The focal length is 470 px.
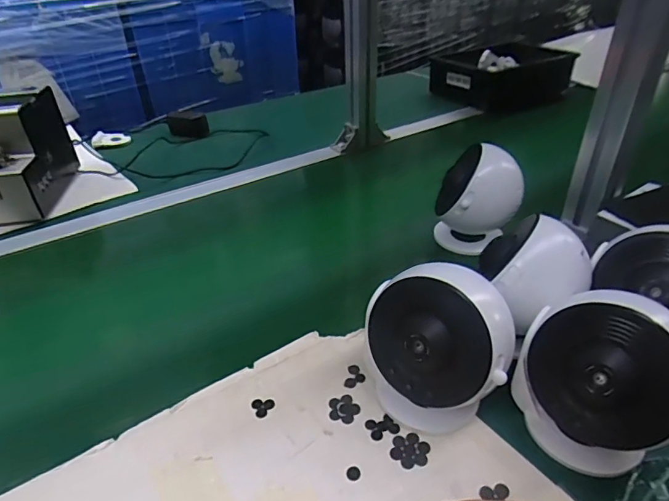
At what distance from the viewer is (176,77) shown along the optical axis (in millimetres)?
1116

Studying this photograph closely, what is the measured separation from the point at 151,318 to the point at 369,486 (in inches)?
41.19

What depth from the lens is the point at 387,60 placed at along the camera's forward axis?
150.6cm

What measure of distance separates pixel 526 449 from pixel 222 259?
104.6cm

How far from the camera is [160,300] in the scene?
1.257 meters

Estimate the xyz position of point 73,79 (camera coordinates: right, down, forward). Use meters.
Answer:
(-0.549, -0.360, 0.992)

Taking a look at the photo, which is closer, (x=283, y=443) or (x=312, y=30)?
(x=283, y=443)

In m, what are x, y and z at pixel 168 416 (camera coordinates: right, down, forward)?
(-0.137, 0.137, 0.389)

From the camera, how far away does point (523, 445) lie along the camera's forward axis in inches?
14.48

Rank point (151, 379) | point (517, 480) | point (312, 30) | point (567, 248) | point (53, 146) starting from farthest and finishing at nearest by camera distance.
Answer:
point (312, 30)
point (151, 379)
point (53, 146)
point (567, 248)
point (517, 480)

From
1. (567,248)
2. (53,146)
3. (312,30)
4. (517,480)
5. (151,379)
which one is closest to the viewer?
(517,480)

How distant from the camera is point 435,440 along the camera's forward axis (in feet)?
1.212

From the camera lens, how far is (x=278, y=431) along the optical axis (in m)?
0.379

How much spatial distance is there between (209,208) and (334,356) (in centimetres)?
89.6

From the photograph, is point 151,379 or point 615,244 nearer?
point 615,244

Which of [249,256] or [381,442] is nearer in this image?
[381,442]

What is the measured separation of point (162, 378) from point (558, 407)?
1.157m

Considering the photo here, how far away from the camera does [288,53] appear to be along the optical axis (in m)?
1.237

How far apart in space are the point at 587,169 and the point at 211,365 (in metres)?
1.102

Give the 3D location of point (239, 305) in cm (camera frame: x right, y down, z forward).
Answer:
(-26.8, 15.6, 133.4)

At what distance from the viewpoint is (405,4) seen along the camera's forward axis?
4.734 feet

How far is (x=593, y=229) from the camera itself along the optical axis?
0.524 m

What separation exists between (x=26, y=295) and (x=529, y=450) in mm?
1125
